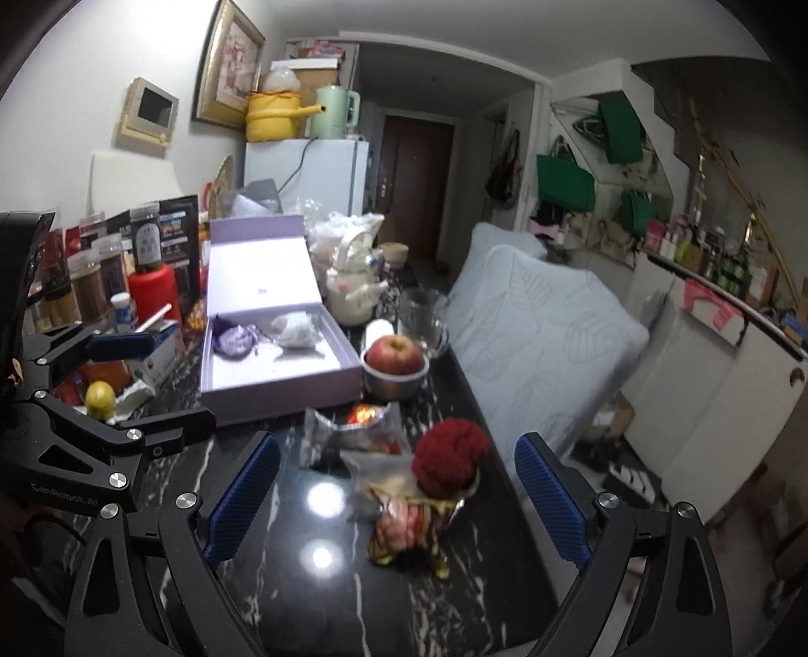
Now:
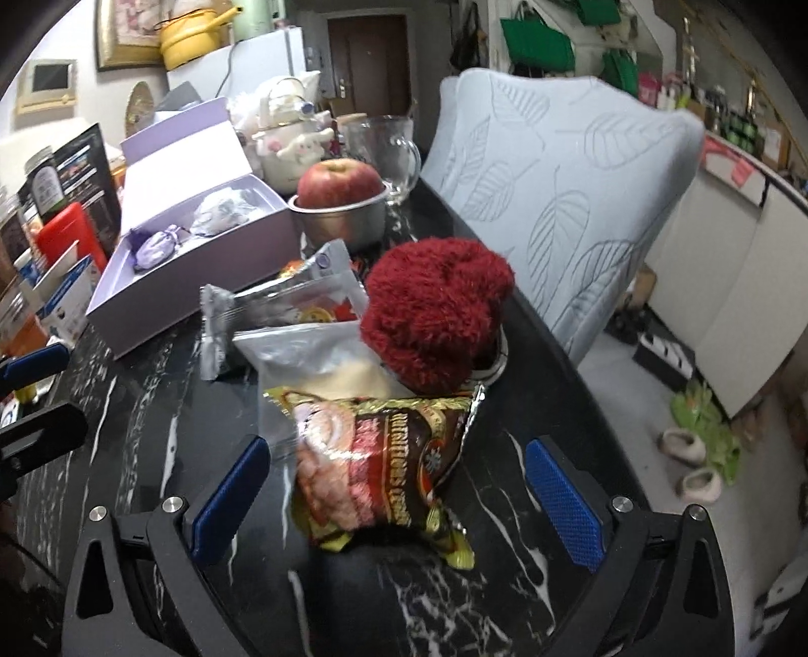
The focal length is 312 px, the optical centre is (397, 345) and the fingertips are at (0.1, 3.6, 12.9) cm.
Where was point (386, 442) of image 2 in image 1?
[422, 516]
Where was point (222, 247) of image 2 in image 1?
[314, 380]
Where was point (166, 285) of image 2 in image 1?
[269, 393]
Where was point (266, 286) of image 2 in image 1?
[355, 427]
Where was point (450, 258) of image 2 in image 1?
[457, 437]
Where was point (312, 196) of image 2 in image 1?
[380, 364]
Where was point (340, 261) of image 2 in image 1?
[395, 417]
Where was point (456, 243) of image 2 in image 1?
[462, 424]
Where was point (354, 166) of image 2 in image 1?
[409, 347]
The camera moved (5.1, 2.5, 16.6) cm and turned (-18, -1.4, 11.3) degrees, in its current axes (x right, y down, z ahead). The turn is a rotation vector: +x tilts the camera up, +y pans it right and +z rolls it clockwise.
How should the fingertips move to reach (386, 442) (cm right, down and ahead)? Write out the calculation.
In image 1: (422, 516)
Lens distortion: too large to triangulate
Estimated depth ~ 10.4 cm
Right of the camera ~ -0.4 cm
Down from the camera ~ 3.4 cm
From the fingertips = (right, down, depth) - fingertips = (-0.4, 3.4, 10.4) - (0.1, 3.6, 12.9) = (-0.5, -0.2, -2.5) cm
Between the fingers? yes
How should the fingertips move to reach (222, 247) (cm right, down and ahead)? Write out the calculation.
In image 1: (314, 380)
Lens distortion: too large to triangulate
Estimated depth ~ 22.7 cm
Right of the camera ~ -15.0 cm
Down from the camera ~ -8.4 cm
From the fingertips = (right, down, depth) - fingertips = (-15.0, -8.4, 22.7) - (0.1, 3.6, 12.9) = (-15.1, -12.0, 9.8) cm
Between the fingers? no
